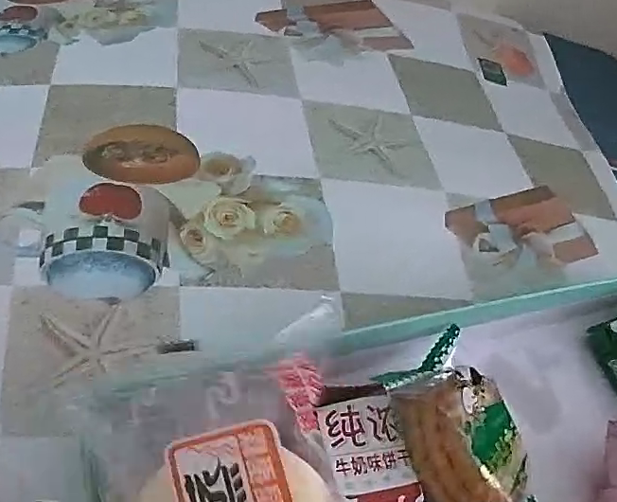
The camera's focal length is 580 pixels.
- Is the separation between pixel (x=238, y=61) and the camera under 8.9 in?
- No
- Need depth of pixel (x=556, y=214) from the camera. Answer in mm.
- 317 mm
